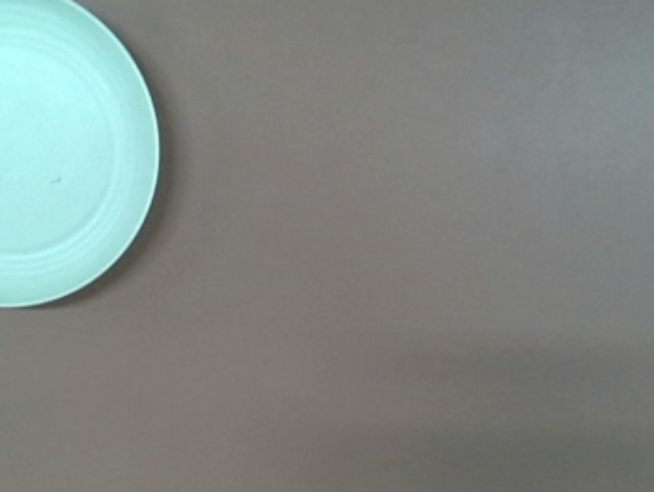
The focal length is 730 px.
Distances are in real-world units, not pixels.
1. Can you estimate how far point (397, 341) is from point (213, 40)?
~0.261 m
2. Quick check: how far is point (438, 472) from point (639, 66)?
~0.337 m
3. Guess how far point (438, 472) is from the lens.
~0.578 m
